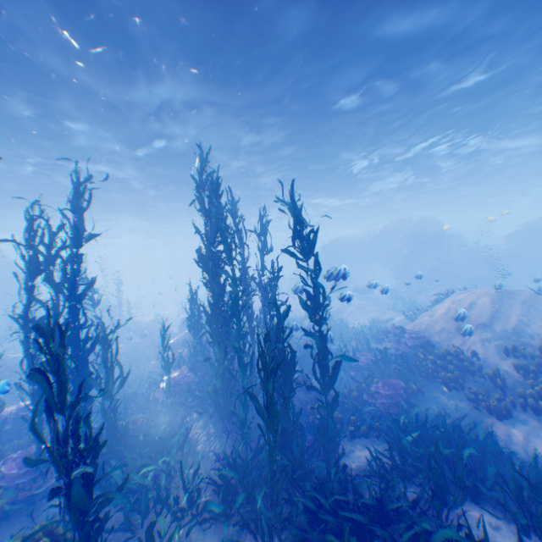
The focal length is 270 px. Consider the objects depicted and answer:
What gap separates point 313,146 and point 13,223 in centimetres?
3205

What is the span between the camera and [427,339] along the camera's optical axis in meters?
11.2

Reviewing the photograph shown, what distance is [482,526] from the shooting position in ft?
13.3

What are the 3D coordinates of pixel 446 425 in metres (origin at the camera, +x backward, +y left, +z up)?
(-7.61, -4.93, -4.34)

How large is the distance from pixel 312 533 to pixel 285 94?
45.5ft

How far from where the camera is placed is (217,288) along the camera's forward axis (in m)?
8.02

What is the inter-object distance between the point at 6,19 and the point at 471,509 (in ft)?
52.2

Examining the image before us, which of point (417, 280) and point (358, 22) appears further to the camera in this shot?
point (417, 280)

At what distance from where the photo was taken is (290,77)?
10.6m

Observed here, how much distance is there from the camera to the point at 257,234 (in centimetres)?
1038

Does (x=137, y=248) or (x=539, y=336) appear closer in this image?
(x=539, y=336)

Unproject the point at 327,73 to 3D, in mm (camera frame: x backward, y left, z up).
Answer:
(-10523, -2187, 7679)

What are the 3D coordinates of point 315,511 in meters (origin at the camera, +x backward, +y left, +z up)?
(-5.26, -0.86, -4.66)

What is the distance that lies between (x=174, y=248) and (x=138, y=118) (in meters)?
56.1

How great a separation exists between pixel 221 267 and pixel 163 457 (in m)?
4.90

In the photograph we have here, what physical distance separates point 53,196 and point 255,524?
2596cm

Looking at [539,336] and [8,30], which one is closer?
[8,30]

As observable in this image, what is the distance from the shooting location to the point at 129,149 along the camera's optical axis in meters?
15.1

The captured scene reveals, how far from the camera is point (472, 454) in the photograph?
6.50 metres

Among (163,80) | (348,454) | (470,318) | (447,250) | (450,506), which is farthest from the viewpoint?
(447,250)

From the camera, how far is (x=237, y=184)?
2262 centimetres

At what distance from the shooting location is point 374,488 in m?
5.59

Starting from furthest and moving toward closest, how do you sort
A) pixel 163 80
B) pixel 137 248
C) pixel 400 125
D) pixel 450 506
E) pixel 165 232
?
pixel 137 248 > pixel 165 232 > pixel 400 125 > pixel 163 80 > pixel 450 506
